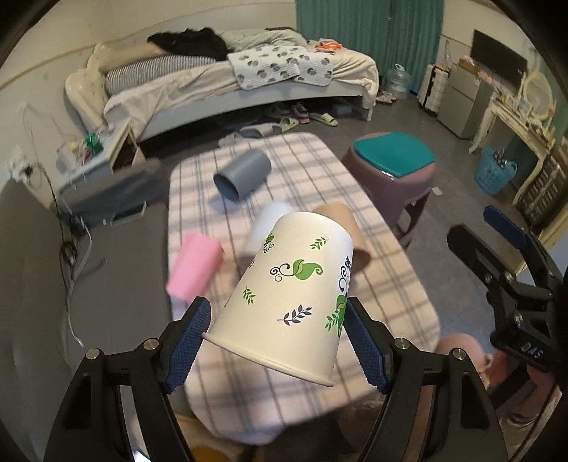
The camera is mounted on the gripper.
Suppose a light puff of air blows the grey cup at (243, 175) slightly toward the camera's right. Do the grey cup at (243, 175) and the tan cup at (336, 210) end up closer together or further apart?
Closer together.

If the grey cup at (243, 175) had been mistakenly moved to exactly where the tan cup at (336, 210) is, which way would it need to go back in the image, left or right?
Left.

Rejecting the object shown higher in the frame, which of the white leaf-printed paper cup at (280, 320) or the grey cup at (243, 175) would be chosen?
The white leaf-printed paper cup.

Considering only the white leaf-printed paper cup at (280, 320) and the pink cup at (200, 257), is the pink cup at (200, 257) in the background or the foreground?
The background.

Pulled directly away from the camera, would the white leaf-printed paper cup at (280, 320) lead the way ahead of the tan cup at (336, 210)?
No.

